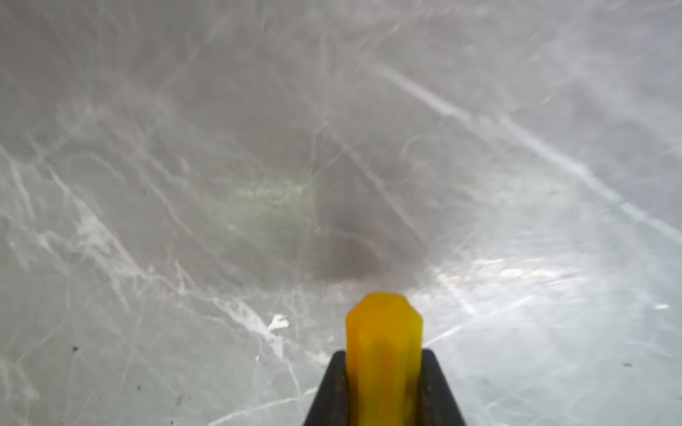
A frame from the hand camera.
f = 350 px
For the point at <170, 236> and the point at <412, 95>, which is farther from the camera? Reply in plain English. The point at <170, 236>, I'd say.
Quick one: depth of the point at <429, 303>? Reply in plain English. It's roughly 12.5 centimetres from the lens.
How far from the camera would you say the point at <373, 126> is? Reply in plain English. Roughly 10.9 centimetres.
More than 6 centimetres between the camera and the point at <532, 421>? Yes
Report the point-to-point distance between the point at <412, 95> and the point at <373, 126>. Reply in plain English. Estimated: 1.5 centimetres.
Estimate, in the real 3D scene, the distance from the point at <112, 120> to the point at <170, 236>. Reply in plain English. It comes to 4.0 centimetres.
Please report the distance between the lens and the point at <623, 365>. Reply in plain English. I'd say 12.2 centimetres.
